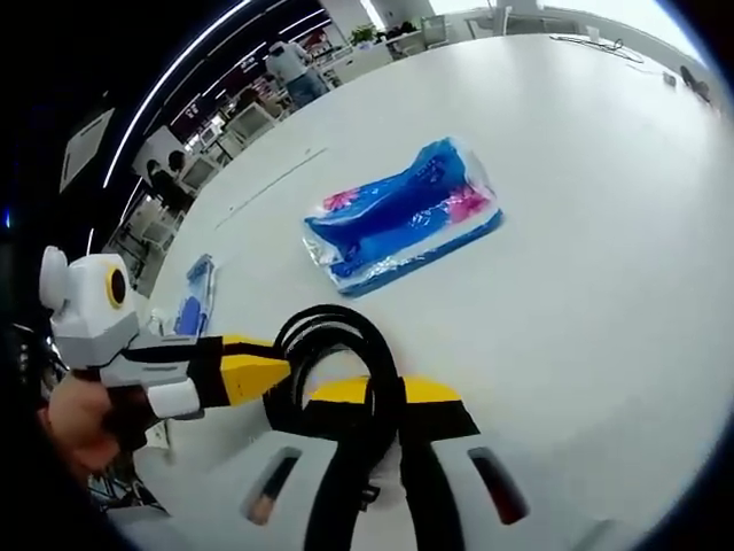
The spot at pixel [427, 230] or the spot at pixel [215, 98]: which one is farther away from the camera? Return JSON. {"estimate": "spot at pixel [215, 98]"}
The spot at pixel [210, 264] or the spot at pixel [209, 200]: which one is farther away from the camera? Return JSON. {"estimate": "spot at pixel [209, 200]"}
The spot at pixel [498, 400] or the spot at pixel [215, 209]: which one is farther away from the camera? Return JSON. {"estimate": "spot at pixel [215, 209]"}
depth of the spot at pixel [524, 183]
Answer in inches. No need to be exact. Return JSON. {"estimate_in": 6}
